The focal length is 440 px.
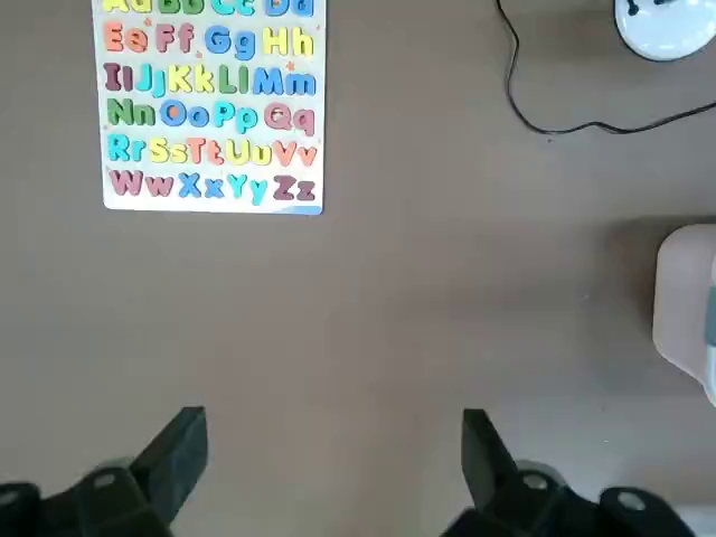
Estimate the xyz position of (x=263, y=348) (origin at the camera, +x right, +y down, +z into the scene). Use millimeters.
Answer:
(-140, 107, 632)

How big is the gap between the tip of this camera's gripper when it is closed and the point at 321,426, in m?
0.53

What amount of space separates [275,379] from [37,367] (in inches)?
14.09

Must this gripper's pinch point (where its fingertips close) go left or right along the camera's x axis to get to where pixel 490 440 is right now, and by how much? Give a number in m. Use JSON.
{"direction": "right", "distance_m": 0.044}

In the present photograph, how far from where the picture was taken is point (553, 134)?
22.66 inches

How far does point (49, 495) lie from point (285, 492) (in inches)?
14.71

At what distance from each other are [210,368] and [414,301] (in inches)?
12.38

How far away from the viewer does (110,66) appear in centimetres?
56.7

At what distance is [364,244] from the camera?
1.981ft

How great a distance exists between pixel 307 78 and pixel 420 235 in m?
0.26

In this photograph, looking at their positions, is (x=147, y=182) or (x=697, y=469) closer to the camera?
(x=147, y=182)

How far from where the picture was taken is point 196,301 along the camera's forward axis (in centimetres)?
62.1

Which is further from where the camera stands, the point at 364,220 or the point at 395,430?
the point at 395,430

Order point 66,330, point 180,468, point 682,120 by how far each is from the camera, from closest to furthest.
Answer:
point 180,468, point 682,120, point 66,330

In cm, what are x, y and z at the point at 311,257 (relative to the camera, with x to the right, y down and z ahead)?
(-6.7, -2.4, 60.8)

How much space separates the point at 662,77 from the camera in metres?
0.56

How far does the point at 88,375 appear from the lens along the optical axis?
0.64 metres

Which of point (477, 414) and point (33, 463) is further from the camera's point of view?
point (33, 463)

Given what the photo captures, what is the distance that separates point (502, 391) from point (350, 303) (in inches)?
10.24

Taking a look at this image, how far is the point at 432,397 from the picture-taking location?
64.2 cm

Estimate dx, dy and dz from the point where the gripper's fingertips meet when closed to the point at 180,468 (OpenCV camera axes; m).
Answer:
(-0.043, 0.005, -0.033)

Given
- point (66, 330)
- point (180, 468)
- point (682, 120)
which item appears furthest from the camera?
point (66, 330)

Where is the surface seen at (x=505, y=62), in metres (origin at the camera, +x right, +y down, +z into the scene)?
(0.189, -0.277, 0.561)

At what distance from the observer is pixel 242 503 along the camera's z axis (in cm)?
67.8

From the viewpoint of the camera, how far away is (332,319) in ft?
2.04

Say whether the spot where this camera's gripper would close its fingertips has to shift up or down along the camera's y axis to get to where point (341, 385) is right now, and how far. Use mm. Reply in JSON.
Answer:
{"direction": "down", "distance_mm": 113}

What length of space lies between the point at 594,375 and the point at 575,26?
18.85 inches
